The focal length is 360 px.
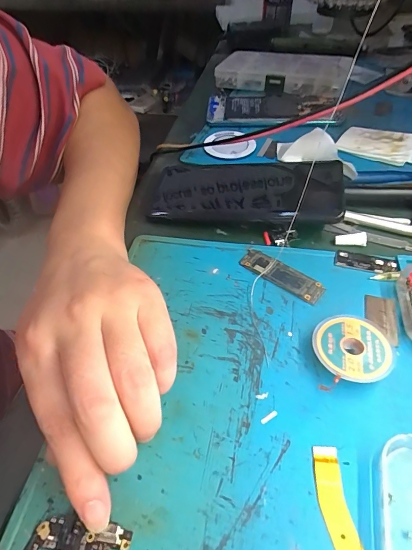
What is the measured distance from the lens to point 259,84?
0.475 m

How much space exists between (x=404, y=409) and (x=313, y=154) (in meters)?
0.247

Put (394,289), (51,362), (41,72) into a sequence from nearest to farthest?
1. (51,362)
2. (394,289)
3. (41,72)

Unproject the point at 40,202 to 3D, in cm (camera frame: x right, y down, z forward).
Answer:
(-70.3, -30.8, 150.7)

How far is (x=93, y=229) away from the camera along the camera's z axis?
0.796ft

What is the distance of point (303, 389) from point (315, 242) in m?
0.133

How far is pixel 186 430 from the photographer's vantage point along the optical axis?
194 mm

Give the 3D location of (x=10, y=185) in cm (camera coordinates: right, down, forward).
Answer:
(-17.1, -7.8, 31.2)

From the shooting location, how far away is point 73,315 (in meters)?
0.173

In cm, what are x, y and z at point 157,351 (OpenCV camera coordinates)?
(-2.4, 3.8, 17.8)

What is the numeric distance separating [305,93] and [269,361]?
1.249 feet

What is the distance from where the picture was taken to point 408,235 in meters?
0.289

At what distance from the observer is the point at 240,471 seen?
0.180 m

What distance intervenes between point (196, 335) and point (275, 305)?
60mm

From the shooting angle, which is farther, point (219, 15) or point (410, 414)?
point (219, 15)

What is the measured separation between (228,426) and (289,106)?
39.6cm

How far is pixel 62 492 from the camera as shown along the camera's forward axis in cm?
17.6

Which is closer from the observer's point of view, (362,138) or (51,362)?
(51,362)

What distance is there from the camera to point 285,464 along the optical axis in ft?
0.595

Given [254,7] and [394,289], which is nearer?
[394,289]

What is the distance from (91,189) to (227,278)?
12.2cm

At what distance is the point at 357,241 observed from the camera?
0.284 meters

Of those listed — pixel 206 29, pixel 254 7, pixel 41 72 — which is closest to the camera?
pixel 41 72
